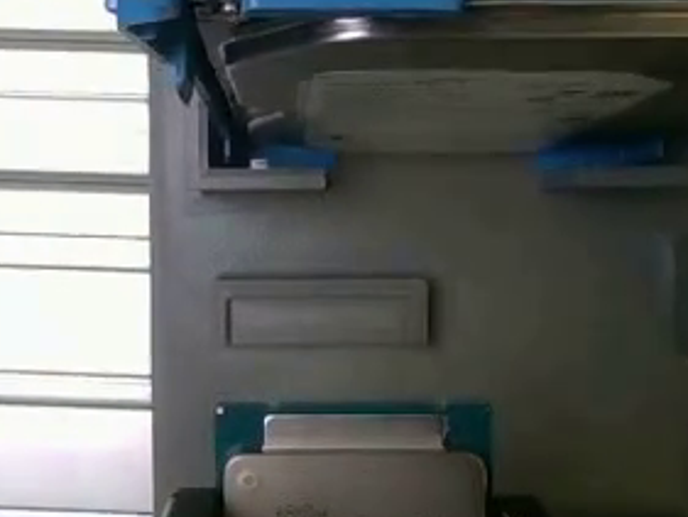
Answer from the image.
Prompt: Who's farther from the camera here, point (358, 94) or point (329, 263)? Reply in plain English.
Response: It would be point (329, 263).

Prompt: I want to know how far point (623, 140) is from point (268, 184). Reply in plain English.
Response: roughly 3.4 in

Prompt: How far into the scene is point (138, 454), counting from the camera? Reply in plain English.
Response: That's 10.8 in.

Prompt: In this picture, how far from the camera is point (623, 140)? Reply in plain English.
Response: Close to 9.4 in.

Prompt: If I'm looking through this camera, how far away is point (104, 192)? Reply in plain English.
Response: Estimated at 10.6 in.

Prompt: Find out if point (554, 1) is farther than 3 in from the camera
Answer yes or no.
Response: yes

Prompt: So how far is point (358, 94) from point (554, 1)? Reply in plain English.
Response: I get 2.0 in.

